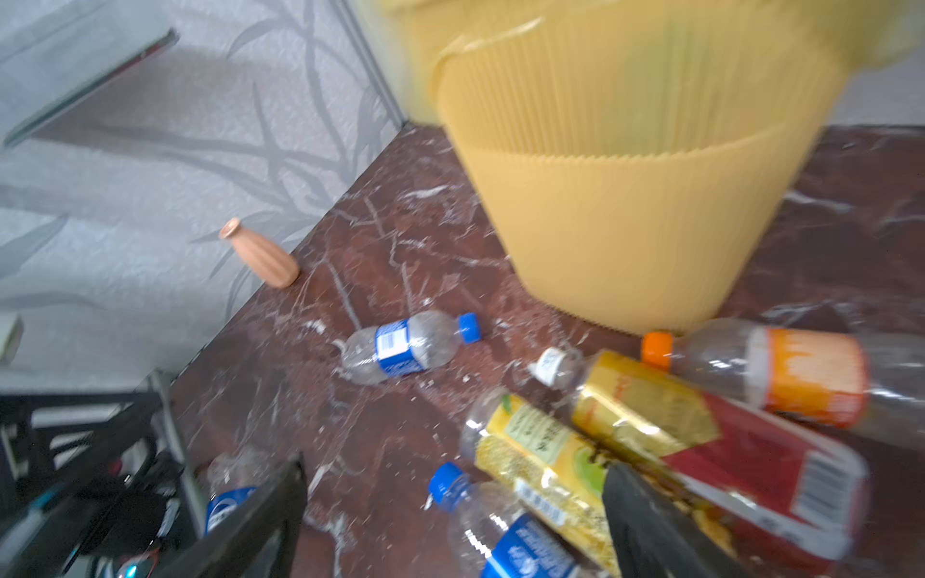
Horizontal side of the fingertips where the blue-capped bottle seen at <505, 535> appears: right
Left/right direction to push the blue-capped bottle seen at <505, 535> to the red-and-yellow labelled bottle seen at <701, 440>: right.
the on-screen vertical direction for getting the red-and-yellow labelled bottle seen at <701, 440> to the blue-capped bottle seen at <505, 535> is down
